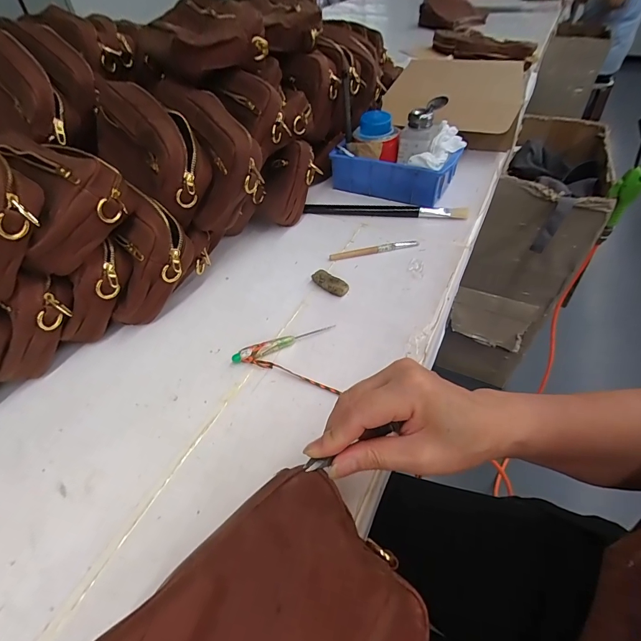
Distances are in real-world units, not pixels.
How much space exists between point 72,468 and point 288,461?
190 millimetres

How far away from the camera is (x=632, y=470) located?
0.943ft

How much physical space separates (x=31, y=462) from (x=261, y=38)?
1.749ft

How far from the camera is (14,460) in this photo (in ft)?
1.07

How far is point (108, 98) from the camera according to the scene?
1.474 ft

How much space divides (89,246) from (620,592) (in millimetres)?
526

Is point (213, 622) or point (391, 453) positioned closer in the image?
point (213, 622)

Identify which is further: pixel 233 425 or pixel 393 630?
pixel 233 425

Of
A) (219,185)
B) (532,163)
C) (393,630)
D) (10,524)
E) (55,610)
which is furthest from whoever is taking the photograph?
(532,163)

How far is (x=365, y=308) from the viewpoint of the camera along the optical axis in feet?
1.43

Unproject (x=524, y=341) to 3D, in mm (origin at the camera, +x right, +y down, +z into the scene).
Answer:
(585, 60, 1033)

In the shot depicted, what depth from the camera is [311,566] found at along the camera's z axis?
189 mm

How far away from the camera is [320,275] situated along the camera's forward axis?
1.529 ft

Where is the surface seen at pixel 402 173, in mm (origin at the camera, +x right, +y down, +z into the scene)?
(131, -234, 574)

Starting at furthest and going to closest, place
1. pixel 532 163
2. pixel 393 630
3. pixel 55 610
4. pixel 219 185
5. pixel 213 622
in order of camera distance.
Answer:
pixel 532 163 → pixel 219 185 → pixel 55 610 → pixel 393 630 → pixel 213 622

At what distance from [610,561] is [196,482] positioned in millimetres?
331

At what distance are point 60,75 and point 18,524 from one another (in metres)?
0.52

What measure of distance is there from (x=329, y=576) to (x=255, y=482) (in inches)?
5.06

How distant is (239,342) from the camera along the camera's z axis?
41.2 cm

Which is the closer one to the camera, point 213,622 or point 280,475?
point 213,622

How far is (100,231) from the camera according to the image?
1.180 feet

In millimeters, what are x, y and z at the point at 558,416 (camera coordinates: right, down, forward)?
(178, 72, 269)

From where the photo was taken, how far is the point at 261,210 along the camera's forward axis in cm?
54.7
